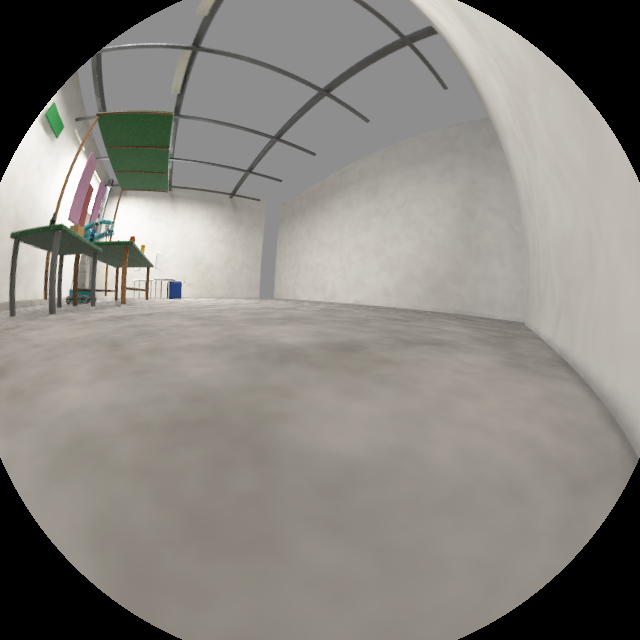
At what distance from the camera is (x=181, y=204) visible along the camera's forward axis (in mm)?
5642

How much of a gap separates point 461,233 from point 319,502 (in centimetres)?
430.6

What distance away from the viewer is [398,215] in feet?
13.464

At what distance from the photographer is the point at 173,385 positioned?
21.7 centimetres

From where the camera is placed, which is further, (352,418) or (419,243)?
(419,243)

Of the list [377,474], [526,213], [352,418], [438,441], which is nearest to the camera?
[377,474]

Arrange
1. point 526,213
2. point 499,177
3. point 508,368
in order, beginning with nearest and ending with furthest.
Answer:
point 508,368 < point 526,213 < point 499,177

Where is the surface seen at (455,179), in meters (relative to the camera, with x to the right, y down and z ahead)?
(2.697, -2.797, 2.900)

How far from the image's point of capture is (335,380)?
29.4 cm

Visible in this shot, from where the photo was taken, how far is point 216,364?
31.9 cm

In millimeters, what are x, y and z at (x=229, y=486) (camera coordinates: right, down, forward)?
(-57, 105, 94)

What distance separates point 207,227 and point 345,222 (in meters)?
5.009

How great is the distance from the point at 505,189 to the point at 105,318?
5175 mm

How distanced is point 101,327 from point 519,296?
446.2cm

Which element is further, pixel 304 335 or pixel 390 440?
pixel 304 335

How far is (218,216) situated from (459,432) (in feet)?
28.169

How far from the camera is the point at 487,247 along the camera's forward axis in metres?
2.685

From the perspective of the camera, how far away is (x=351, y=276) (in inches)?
211.21

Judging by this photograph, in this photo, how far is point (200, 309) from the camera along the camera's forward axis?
1424mm

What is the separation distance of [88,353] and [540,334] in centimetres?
185.8

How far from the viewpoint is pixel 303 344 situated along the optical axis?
0.515 metres

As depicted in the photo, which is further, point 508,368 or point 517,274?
point 517,274

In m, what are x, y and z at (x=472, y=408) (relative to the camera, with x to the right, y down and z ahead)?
(0.184, 0.107, 0.190)
